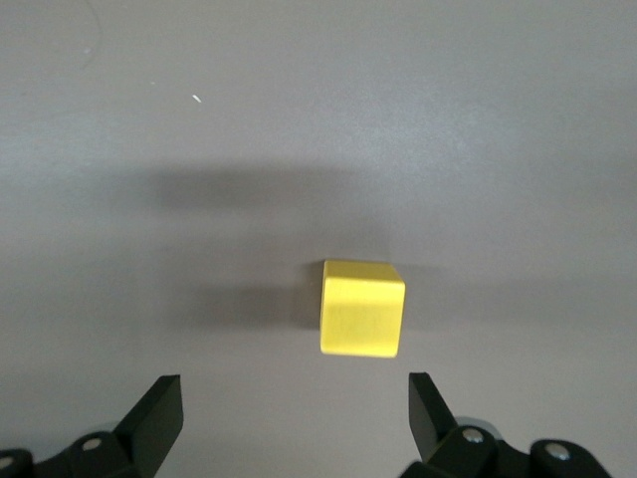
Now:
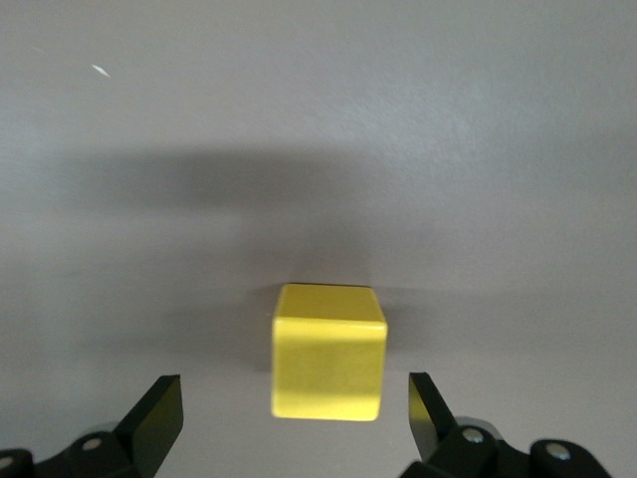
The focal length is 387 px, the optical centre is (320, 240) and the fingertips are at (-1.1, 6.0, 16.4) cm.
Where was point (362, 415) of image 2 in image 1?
[386, 352]
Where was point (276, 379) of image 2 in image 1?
[324, 324]
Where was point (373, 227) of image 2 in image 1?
[393, 218]
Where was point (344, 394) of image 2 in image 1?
[374, 335]
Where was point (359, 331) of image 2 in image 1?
[386, 289]
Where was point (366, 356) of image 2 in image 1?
[390, 308]
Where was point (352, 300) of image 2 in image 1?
[378, 270]
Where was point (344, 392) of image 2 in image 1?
[374, 334]
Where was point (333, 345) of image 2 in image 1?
[367, 298]
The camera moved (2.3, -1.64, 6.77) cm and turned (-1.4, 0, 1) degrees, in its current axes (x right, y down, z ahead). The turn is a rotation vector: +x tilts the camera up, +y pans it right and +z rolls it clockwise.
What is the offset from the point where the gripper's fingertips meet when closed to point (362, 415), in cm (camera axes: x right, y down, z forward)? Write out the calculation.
Match in image 1: (386, 352)
Lens distortion: small
Without the rotation = (386, 352) rotated by (1.4, 0, -1) degrees = (387, 341)
Parallax in y = 341 - 415 = -74 px
Pixels from centre = 341 - 240 = 101 px
Depth = (focal length * move down - pixels from centre * move ahead) / parallax = (387 * (-1.64) - 101 * 6.77) / (-74) = (-634.68 - 683.77) / (-74) = -1318.45 / (-74) = 17.8 cm
Right of the camera = (x - centre x) * depth / focal length = (362 - 320) * 17.8 / 387 = 1.9 cm
Down from the camera = (y - centre y) * depth / focal length = (415 - 240) * 17.8 / 387 = 8.0 cm
From the fingertips = (right, down, depth) - fingertips = (1.9, 8.0, 17.8) - (-1.1, 6.0, 16.4) = (3.0, 2.0, 1.4) cm
Between the fingers? no
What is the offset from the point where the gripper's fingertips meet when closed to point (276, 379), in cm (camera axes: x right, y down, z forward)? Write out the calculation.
Match in image 1: (324, 324)
Lens distortion: small
Without the rotation = (324, 324) rotated by (1.4, 0, -1) degrees = (325, 314)
Parallax in y = 314 - 379 = -65 px
Pixels from centre = 314 - 240 = 74 px
Depth = (focal length * move down - pixels from centre * move ahead) / parallax = (387 * (-1.64) - 74 * 6.77) / (-65) = (-634.68 - 500.98) / (-65) = -1135.66 / (-65) = 17.5 cm
Right of the camera = (x - centre x) * depth / focal length = (276 - 320) * 17.5 / 387 = -2.0 cm
Down from the camera = (y - centre y) * depth / focal length = (379 - 240) * 17.5 / 387 = 6.3 cm
From the fingertips = (right, down, depth) - fingertips = (-2.0, 6.3, 17.5) - (-1.1, 6.0, 16.4) = (-0.9, 0.3, 1.1) cm
Between the fingers? maybe
